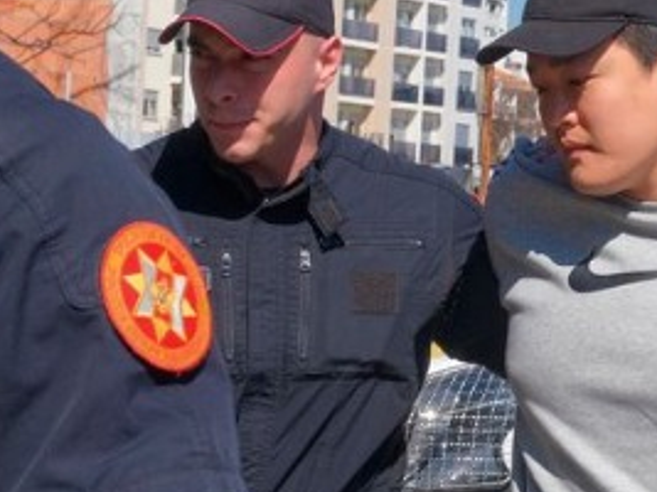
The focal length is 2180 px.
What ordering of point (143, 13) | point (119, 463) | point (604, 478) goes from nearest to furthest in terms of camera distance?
point (119, 463) < point (604, 478) < point (143, 13)

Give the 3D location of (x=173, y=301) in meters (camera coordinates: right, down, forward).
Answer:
(-0.12, 0.04, 1.71)

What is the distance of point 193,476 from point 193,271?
189 mm

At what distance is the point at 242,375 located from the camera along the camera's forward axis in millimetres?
3667

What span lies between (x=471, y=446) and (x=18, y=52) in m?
9.54

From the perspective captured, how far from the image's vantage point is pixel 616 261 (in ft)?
11.1

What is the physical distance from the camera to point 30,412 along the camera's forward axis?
162cm

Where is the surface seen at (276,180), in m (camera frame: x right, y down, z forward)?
(-0.09, -0.11, 3.83)

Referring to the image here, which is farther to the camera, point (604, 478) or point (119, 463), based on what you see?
point (604, 478)

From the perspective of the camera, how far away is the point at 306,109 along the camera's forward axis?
385 centimetres

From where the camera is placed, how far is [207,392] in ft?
5.68

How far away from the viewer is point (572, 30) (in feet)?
11.2

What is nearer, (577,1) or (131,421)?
(131,421)

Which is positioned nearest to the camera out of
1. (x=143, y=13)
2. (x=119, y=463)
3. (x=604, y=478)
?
(x=119, y=463)

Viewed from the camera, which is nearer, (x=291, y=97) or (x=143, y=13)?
(x=291, y=97)

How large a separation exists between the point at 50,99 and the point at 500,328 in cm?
206

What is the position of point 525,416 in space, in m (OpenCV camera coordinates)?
(0.32, 0.27, 3.50)

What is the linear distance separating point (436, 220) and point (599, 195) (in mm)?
491

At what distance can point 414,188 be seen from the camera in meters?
3.89

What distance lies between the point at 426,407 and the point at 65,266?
3.44 metres

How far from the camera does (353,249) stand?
3.79m

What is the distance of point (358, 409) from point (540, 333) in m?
0.42

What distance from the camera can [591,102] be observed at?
341cm
